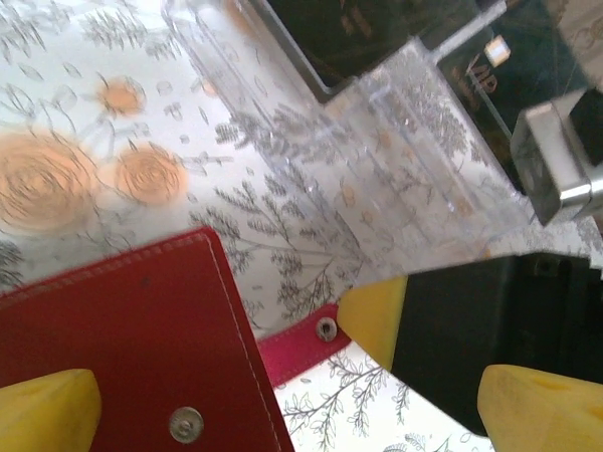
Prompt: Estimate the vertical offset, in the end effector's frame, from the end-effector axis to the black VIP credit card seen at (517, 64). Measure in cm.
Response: up by 6.7

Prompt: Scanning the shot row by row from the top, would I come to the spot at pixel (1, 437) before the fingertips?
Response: No.

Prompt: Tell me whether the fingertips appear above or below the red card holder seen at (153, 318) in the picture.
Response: Below.

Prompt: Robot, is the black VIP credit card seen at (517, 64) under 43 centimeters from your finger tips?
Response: Yes.

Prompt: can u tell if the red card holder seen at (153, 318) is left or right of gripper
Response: left

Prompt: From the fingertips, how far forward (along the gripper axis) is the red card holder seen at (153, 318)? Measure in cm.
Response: 1.9

